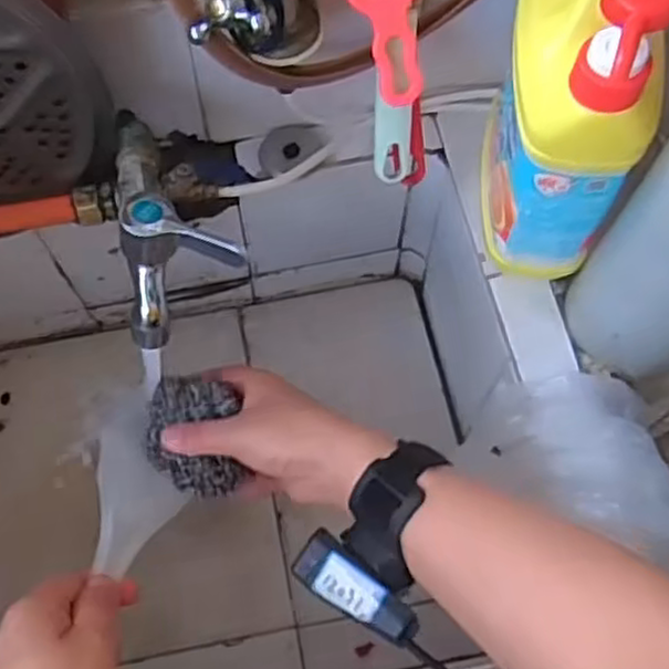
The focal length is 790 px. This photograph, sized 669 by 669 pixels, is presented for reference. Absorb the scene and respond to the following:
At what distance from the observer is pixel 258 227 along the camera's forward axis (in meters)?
0.684

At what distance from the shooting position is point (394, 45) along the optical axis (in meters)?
0.463

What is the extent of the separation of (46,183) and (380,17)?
0.781 ft

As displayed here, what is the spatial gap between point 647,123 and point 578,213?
0.221 feet

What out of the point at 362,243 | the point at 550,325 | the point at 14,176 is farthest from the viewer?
the point at 362,243

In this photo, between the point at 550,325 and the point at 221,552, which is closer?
the point at 550,325

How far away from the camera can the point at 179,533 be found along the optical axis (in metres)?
0.684

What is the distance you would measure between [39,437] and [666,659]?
1.888ft

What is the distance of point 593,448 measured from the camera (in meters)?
0.486

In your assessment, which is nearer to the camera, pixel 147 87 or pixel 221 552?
pixel 147 87

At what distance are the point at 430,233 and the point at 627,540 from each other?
1.032ft

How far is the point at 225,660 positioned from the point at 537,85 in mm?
511

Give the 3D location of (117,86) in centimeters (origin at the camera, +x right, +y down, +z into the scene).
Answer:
(-14.3, -16.3, 50.7)

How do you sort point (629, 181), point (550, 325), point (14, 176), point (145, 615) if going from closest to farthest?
point (629, 181), point (14, 176), point (550, 325), point (145, 615)

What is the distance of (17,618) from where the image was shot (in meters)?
0.374

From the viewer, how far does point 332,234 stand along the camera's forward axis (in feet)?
2.337

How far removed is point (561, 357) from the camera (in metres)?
0.532

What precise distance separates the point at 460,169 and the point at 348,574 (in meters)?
0.305

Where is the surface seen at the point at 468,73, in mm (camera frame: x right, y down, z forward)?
(98, -192, 584)

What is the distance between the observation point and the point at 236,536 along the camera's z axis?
0.691 meters

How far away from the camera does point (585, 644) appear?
0.334 meters

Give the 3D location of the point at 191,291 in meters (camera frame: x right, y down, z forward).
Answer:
(-0.132, -0.040, 0.724)

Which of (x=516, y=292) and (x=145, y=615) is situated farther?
(x=145, y=615)
